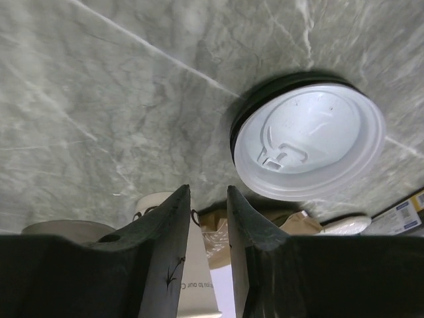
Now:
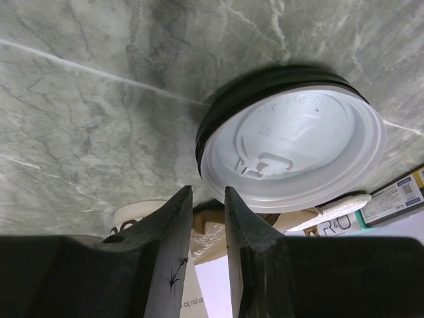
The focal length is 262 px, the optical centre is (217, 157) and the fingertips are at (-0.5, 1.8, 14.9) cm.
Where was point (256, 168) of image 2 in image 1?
[276, 158]
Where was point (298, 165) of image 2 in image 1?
[311, 159]
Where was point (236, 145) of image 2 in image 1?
[262, 134]
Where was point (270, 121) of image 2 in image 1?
[293, 115]
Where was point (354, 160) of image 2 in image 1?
[360, 157]
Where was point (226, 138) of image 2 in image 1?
[256, 127]
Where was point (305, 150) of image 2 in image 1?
[318, 145]
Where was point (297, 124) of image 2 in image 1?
[314, 120]
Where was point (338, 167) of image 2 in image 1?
[345, 163]
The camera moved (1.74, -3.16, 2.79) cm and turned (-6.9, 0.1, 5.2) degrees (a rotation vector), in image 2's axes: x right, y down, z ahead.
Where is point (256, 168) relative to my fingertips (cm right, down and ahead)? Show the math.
In image 1: (276, 158)
Lens distortion: small
Corrected for the turn = (276, 158) rotated by (6.9, -0.1, -5.2) degrees = (274, 121)
Disparity in y = 121 - 168 = -47 px
Pixels from centre = 121 - 157 = -36 px
Depth = (focal length * move down - pixels from centre * move ahead) / disparity = (262 * (-3.16) - (-36) * 2.79) / (-47) = (-827.92 - (-100.44)) / (-47) = -727.48 / (-47) = 15.5 cm
Right of the camera = (x - centre x) * depth / focal length = (256 - 217) * 15.5 / 262 = 2.3 cm
Down from the camera = (y - centre y) * depth / focal length = (168 - 157) * 15.5 / 262 = 0.7 cm
Offset = (right, down, depth) - fingertips = (2.3, 0.7, 15.5) - (-0.5, 1.8, 14.9) = (2.8, -1.1, 0.6) cm
If I closed now, would that point be between the fingertips? maybe
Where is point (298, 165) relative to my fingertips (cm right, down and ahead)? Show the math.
In image 1: (311, 159)
Lens distortion: small
Corrected for the turn = (311, 159) rotated by (6.9, -0.1, -5.2) degrees = (310, 119)
Disparity in y = 119 - 165 = -46 px
Pixels from centre = 119 - 157 = -38 px
Depth = (focal length * move down - pixels from centre * move ahead) / disparity = (262 * (-3.16) - (-38) * 2.79) / (-46) = (-827.92 - (-106.02)) / (-46) = -721.9 / (-46) = 15.7 cm
Right of the camera = (x - centre x) * depth / focal length = (298 - 217) * 15.7 / 262 = 4.9 cm
Down from the camera = (y - centre y) * depth / focal length = (165 - 157) * 15.7 / 262 = 0.5 cm
Offset = (right, down, depth) - fingertips = (4.9, 0.5, 15.7) - (-0.5, 1.8, 14.9) = (5.4, -1.3, 0.8) cm
If I closed now, would that point be between the fingertips? no
